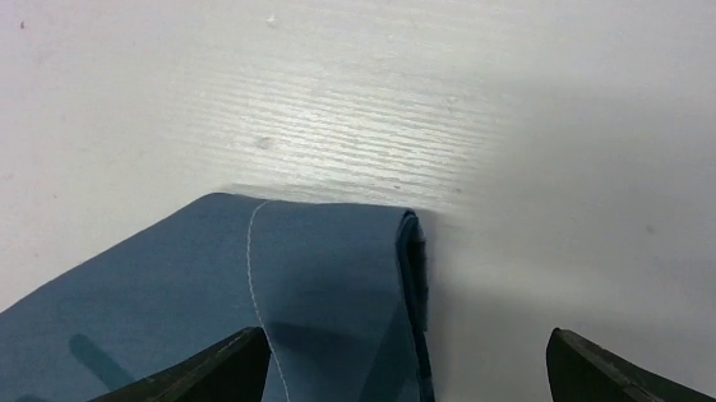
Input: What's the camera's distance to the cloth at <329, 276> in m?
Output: 0.160 metres
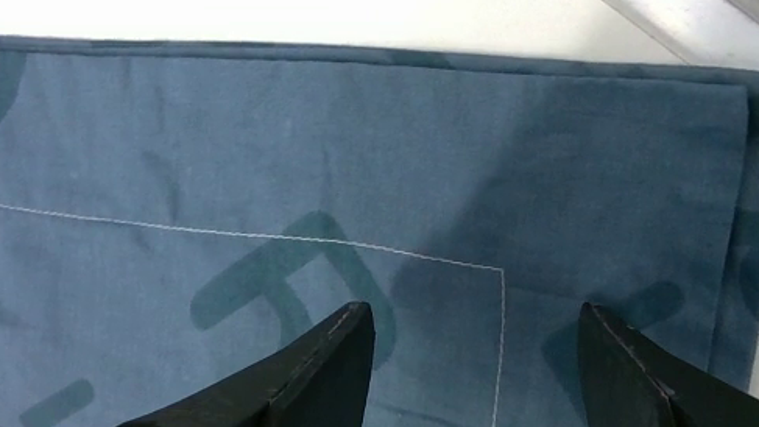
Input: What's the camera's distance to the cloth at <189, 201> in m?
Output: 0.173 metres
